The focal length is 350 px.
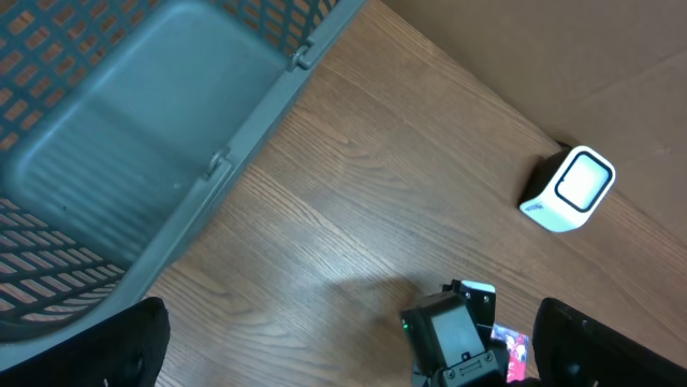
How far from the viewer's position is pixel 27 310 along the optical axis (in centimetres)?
23.1

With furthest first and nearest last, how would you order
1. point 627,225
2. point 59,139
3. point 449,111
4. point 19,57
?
point 627,225 > point 449,111 > point 59,139 > point 19,57

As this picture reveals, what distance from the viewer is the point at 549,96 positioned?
592 millimetres

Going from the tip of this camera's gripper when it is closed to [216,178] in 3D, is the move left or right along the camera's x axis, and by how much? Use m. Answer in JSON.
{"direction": "left", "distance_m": 0.084}

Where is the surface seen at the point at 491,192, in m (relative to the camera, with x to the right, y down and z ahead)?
(0.251, -0.003, 0.599)

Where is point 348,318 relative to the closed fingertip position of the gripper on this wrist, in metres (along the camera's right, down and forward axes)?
(0.005, 0.144, 0.406)

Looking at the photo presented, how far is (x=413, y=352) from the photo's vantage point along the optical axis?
0.325 meters

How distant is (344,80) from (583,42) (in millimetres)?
354

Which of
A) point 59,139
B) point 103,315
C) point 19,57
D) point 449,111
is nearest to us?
point 103,315

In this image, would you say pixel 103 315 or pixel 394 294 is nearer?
pixel 103 315

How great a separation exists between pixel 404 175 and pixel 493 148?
18.2 cm

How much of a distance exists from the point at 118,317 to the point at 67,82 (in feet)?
1.618

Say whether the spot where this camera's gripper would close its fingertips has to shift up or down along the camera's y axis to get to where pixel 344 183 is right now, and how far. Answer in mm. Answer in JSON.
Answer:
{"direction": "up", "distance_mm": 52}

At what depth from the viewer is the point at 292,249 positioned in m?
0.501

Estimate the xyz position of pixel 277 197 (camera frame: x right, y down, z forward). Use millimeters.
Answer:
(-99, 3, 511)

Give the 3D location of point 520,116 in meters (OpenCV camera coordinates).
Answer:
(0.325, -0.146, 0.645)

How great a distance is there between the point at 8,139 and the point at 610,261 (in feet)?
3.050

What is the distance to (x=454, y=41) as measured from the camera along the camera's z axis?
617mm

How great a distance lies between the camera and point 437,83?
616 millimetres

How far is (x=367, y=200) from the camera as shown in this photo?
54.3 cm

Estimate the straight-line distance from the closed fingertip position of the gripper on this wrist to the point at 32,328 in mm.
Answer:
230

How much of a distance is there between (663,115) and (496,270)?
0.332 meters

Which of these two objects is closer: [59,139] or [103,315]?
[103,315]

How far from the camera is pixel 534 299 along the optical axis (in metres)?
0.579

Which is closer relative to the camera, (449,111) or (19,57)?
(19,57)

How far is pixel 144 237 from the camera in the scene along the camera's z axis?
17.71 inches

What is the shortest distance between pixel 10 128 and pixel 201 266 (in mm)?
269
